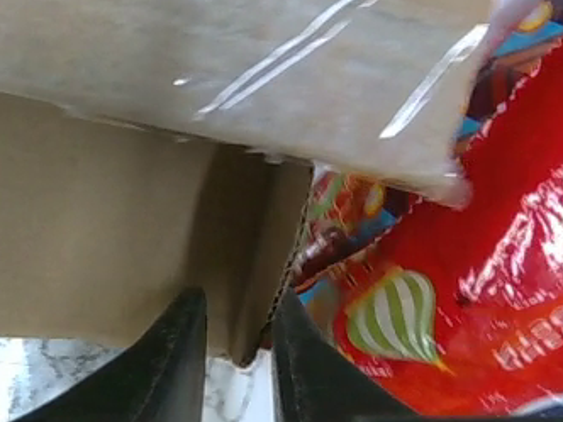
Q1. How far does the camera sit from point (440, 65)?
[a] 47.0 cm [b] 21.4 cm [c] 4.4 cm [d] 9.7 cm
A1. d

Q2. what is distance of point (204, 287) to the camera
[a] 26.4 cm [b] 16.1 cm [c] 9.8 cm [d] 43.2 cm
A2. b

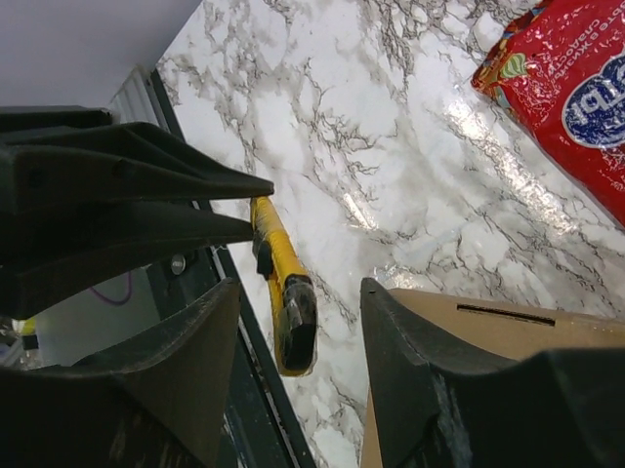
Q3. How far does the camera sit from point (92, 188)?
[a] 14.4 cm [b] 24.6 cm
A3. a

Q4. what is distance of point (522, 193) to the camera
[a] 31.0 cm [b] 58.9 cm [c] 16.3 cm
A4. a

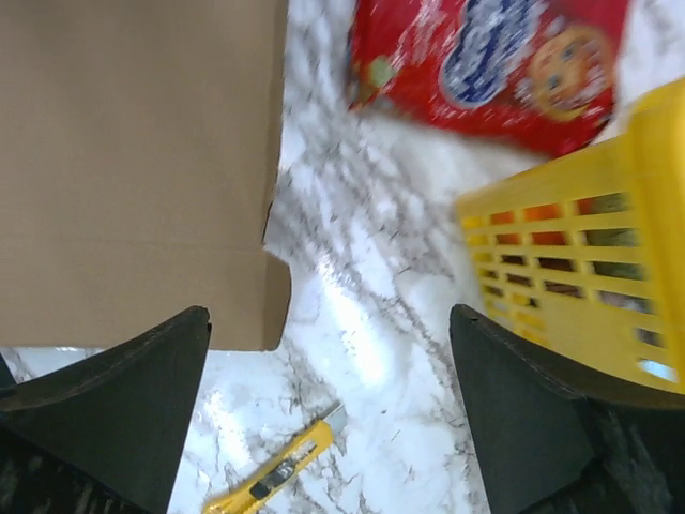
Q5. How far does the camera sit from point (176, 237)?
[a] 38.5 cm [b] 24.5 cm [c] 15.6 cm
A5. b

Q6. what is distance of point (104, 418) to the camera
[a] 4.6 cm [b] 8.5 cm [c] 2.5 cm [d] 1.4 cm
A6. b

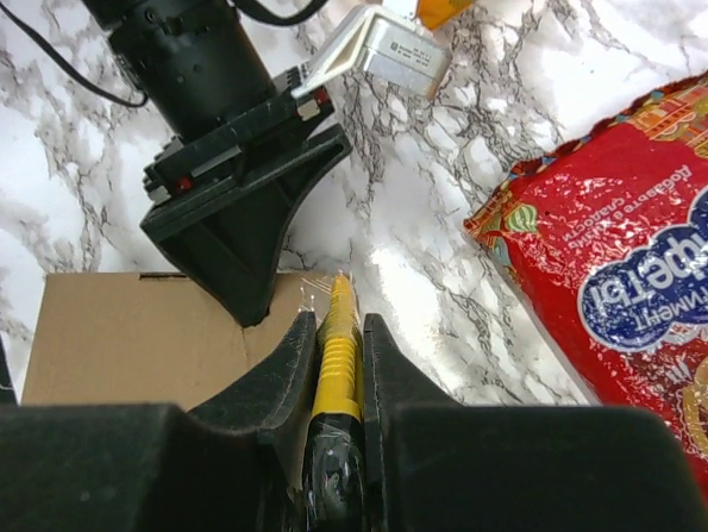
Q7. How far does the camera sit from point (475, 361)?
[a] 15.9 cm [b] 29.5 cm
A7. b

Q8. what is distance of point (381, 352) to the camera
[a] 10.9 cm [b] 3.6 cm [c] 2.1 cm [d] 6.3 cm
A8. a

